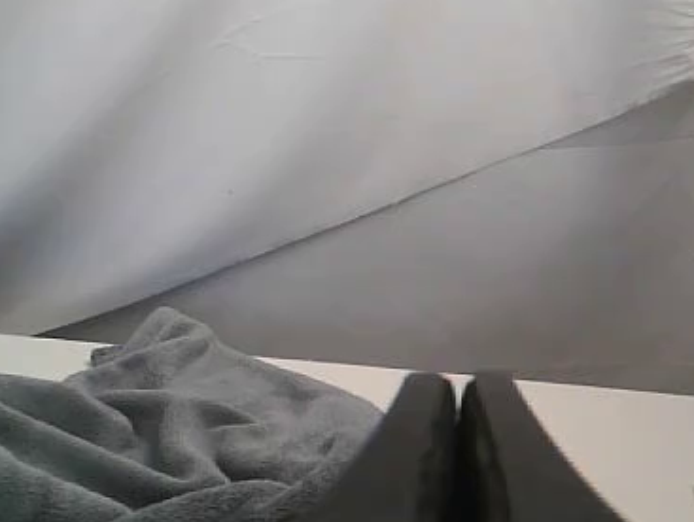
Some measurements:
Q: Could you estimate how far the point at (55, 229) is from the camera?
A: Looks like 1.133m.
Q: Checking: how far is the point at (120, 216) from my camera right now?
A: The depth is 1.103m.
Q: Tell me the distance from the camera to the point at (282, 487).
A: It's roughly 0.527m from the lens.
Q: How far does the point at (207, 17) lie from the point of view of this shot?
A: Roughly 0.991m.
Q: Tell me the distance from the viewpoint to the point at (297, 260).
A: About 1.066m from the camera.
